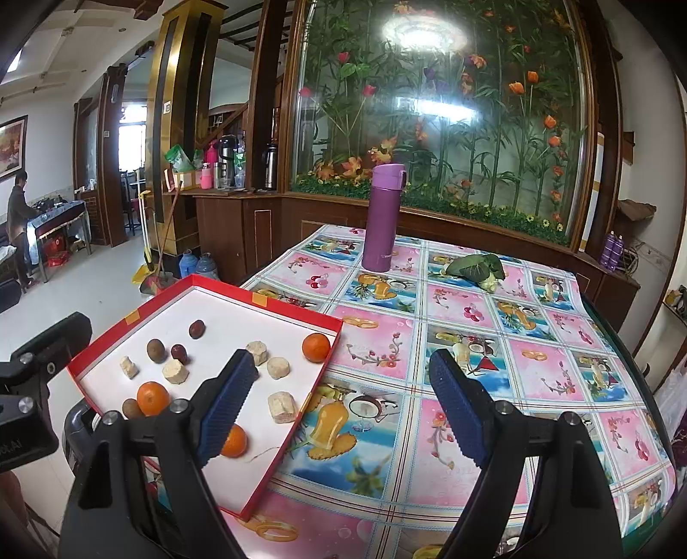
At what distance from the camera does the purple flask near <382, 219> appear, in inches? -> Maybe 20.0 in.
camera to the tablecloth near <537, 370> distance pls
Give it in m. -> 0.298 m.
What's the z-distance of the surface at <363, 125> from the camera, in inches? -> About 50.3 in from the camera.
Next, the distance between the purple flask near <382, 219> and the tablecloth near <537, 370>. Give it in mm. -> Approximately 392 mm.
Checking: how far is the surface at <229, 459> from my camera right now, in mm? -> 177 mm.
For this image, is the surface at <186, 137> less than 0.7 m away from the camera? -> Nope
